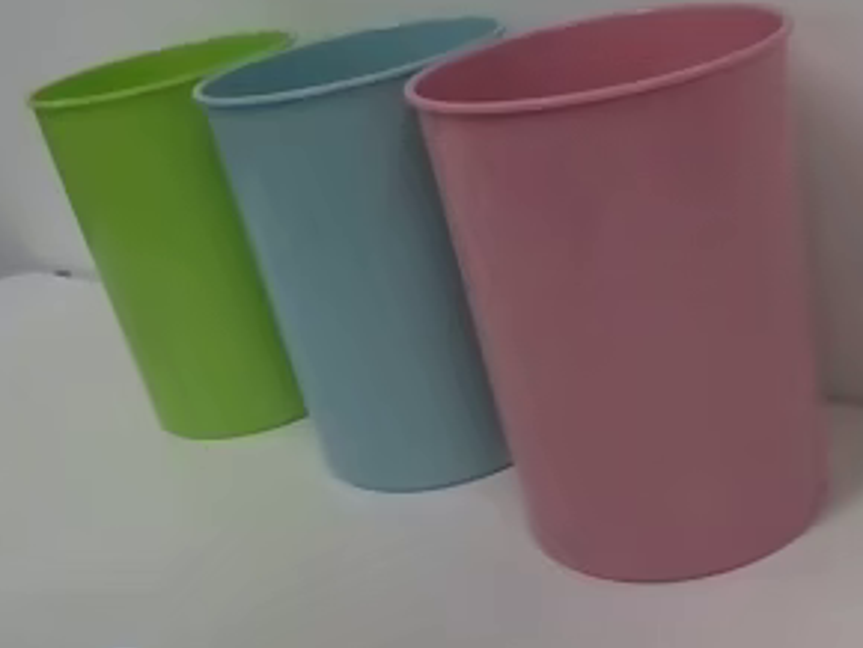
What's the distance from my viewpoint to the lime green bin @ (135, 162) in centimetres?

65.3 cm

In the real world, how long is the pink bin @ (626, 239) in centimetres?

26.3 cm

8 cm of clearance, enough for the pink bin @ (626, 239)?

nope

